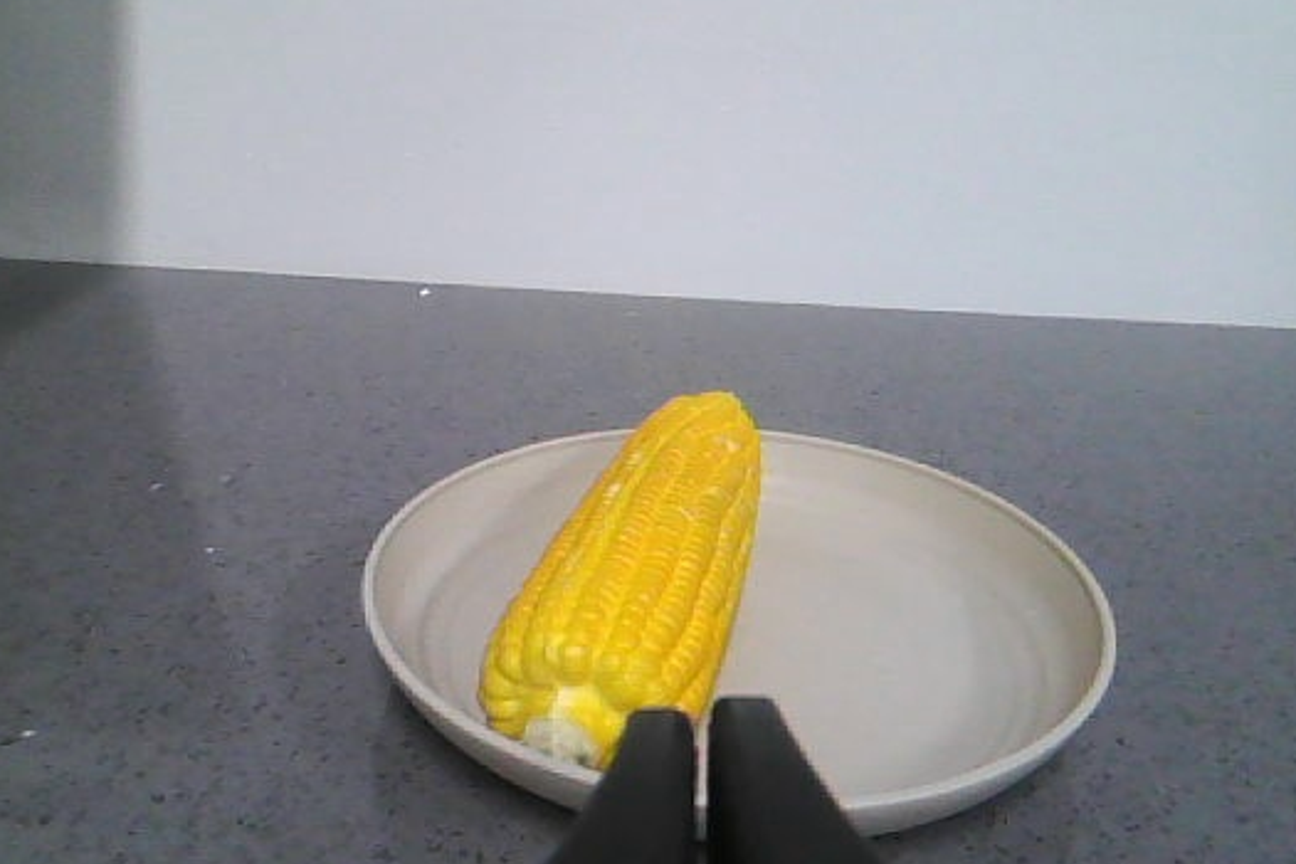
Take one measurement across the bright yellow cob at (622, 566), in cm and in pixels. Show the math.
Actual size: about 5.0 cm
Opposite edges: (563, 528), (728, 636)
Size in pixels = sqrt((728 - 563)^2 + (636 - 528)^2) = 197 px
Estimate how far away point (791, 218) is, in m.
0.63
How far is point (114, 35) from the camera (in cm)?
59.6
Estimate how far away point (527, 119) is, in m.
0.61
